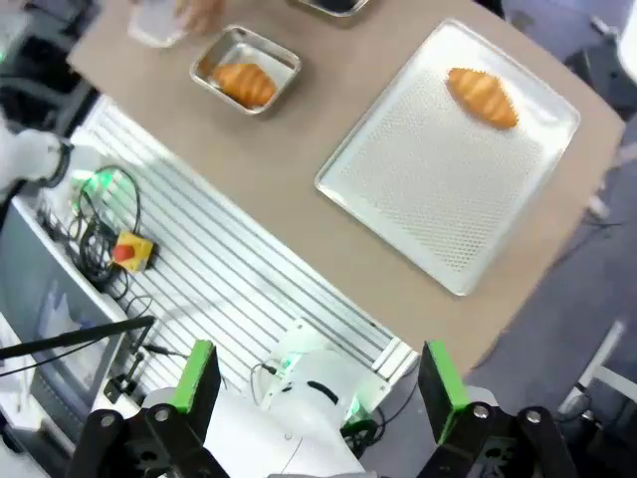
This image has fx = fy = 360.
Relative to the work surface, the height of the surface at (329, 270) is 0.0 cm.
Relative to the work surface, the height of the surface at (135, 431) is 50.6 cm.
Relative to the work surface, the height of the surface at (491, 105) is 4.0 cm.
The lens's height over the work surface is 58.3 cm.
